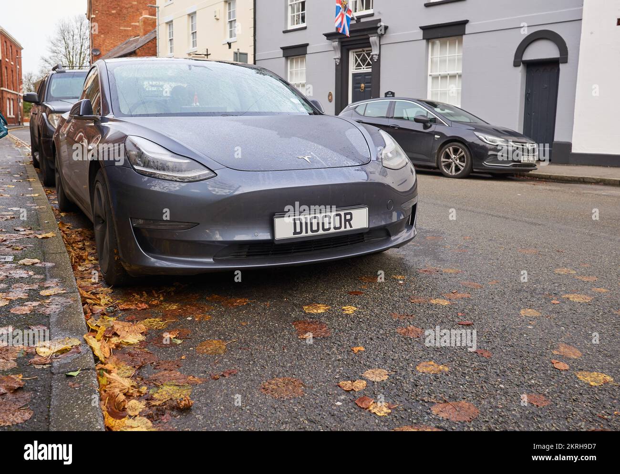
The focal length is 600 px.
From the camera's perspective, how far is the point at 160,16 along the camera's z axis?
3484cm

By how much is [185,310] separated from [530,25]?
14.4m

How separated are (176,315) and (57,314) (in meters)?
0.61

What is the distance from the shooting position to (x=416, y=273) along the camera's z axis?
4160mm

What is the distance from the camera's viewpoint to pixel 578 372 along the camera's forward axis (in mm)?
2584

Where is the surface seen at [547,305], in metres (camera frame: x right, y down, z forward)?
(1.39, 0.40, 3.49)

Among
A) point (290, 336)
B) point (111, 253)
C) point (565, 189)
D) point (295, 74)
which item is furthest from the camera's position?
point (295, 74)

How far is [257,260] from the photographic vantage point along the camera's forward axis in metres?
3.35

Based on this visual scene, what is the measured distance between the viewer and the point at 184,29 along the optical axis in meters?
31.3

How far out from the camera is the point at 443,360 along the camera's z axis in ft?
8.86

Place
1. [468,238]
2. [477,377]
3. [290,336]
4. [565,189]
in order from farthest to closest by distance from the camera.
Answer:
[565,189] → [468,238] → [290,336] → [477,377]

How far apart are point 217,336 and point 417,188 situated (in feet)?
6.00

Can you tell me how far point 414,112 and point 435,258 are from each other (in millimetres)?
8449

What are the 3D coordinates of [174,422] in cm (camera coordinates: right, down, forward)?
(-49, 68, 217)

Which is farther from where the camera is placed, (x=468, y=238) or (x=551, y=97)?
(x=551, y=97)

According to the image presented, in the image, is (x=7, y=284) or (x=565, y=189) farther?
(x=565, y=189)

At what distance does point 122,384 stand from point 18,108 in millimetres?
56210

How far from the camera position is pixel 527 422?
2172mm

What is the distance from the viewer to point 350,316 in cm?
328

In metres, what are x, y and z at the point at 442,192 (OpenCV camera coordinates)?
(2.03, -0.68, 9.13)

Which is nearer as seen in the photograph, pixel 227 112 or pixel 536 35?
pixel 227 112

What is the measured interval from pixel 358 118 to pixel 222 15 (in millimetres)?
16259

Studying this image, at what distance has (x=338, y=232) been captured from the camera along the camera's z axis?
3473 millimetres
